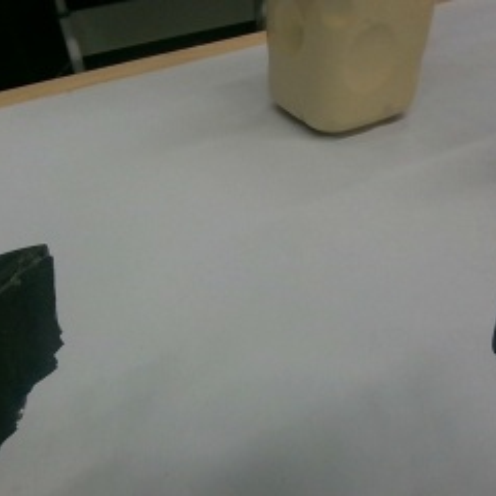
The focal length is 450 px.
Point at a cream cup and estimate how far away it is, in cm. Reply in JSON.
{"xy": [348, 56], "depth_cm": 25.6}
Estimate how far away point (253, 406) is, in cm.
15.9
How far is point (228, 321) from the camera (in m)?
0.188
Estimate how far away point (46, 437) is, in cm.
15.5
